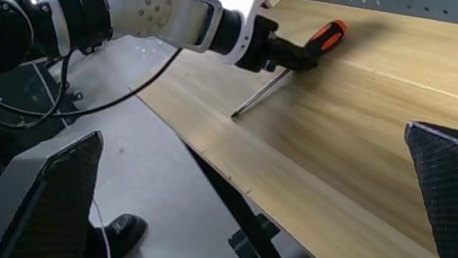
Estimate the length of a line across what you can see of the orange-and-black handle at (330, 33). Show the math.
Real size ≈ 5.9 cm
Edge pixels: (310, 54), (342, 22)
Size in the image = √((342 − 310)² + (54 − 22)²) = 45 px
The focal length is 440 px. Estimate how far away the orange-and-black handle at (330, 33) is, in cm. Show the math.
Distance from the camera = focal length × real size / size in the image = 440 × 5.9 / 45 = 57.7 cm
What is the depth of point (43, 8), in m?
0.365
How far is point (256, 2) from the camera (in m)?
0.477
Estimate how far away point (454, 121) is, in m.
0.372
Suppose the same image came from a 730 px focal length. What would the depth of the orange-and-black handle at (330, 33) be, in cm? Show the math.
Distance from the camera = focal length × real size / size in the image = 730 × 5.9 / 45 = 95.7 cm
